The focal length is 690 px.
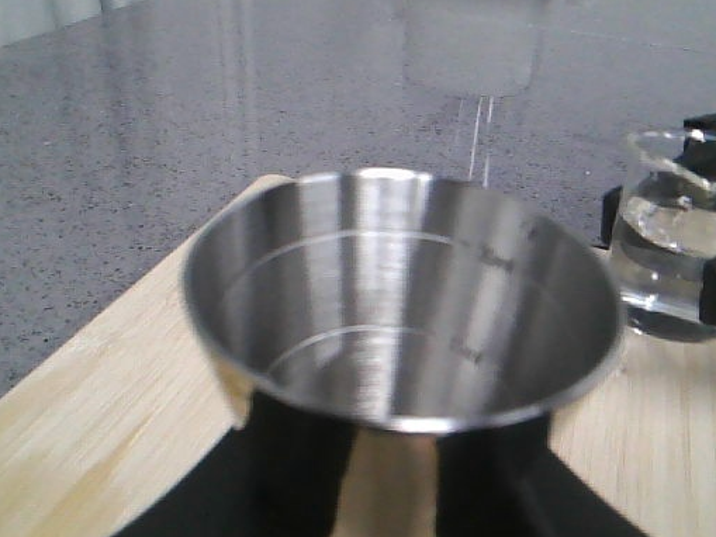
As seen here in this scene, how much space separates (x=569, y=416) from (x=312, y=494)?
0.090 feet

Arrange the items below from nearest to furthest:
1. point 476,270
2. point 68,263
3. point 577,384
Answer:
1. point 577,384
2. point 476,270
3. point 68,263

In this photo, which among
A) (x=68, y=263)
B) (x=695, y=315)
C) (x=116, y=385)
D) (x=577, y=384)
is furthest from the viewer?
(x=68, y=263)

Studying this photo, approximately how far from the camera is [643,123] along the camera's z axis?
20.43 inches

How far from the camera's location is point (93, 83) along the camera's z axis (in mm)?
522

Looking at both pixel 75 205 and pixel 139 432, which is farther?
pixel 75 205

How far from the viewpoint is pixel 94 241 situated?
34.8 centimetres

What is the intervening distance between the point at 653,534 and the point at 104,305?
9.01 inches

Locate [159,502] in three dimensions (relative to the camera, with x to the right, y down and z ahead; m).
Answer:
(-0.021, 0.025, 0.078)

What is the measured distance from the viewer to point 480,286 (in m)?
0.097

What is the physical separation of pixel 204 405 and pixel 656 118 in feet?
1.421

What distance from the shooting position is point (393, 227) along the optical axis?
9.7 cm

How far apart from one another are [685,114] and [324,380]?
0.527 metres

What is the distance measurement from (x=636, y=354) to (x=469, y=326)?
0.196 metres

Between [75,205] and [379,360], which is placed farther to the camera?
[75,205]

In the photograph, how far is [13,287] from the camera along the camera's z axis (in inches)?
12.37

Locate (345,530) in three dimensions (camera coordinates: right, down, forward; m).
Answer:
(-0.001, 0.028, 0.078)

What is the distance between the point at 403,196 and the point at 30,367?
0.226 m

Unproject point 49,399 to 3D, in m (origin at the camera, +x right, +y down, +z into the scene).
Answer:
(-0.101, 0.043, 0.237)

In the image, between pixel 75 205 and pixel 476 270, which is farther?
pixel 75 205

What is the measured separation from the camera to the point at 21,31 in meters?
0.600

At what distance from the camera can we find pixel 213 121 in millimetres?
478

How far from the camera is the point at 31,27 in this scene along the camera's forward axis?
60.7cm
